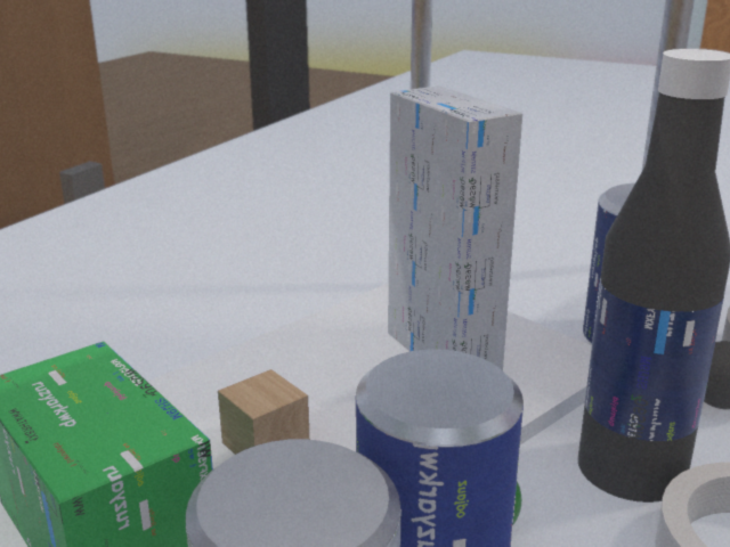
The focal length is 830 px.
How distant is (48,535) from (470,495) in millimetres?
181

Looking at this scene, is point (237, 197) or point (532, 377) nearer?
point (532, 377)

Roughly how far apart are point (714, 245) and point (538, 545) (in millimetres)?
170

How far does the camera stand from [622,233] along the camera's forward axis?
410 millimetres

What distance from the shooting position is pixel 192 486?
36.0 cm

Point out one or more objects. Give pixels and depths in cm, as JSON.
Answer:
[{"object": "bottle", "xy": [660, 292], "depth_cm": 40.0}, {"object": "cube", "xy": [262, 411], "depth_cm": 44.1}, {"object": "box", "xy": [451, 220], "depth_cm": 49.1}]

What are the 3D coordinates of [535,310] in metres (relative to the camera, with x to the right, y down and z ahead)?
(0.134, 0.029, 0.656)

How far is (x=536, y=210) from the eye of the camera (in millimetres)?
863

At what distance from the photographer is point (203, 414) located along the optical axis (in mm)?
503

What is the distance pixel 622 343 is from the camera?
421 millimetres

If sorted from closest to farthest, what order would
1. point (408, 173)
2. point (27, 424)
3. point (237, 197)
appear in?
point (27, 424)
point (408, 173)
point (237, 197)

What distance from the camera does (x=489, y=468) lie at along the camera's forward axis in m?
0.311

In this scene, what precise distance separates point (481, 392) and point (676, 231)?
13.7cm

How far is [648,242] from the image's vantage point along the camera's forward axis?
1.304ft

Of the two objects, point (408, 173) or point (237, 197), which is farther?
point (237, 197)

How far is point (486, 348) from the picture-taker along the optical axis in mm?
527

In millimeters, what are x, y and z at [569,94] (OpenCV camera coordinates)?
(332, -292, 1358)

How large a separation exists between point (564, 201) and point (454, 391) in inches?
23.71
